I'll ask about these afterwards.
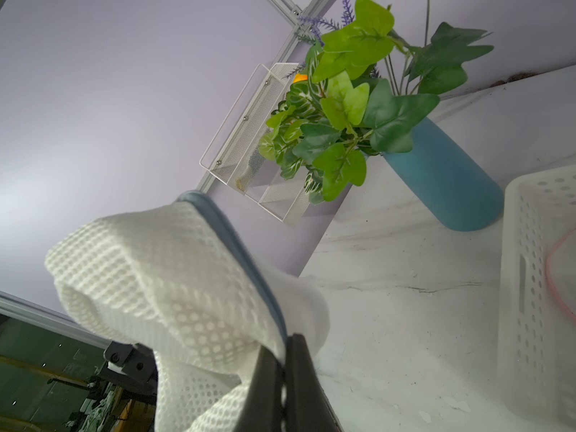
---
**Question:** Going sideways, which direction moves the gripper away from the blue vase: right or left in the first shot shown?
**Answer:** left

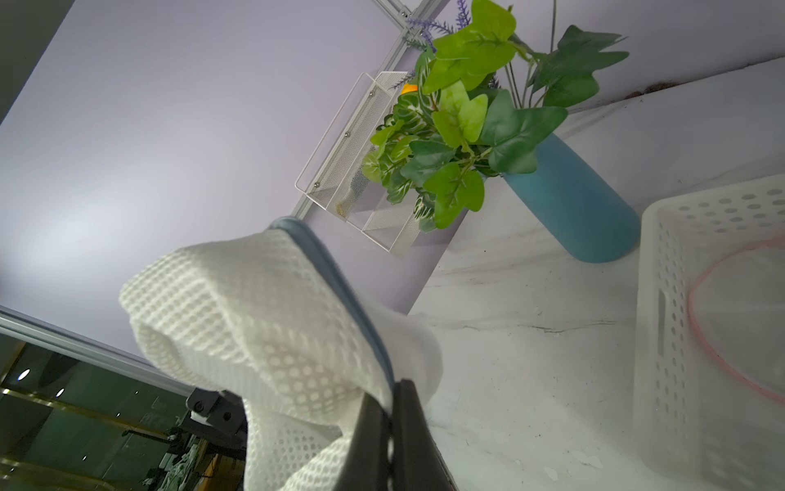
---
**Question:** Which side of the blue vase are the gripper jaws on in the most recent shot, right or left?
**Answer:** left

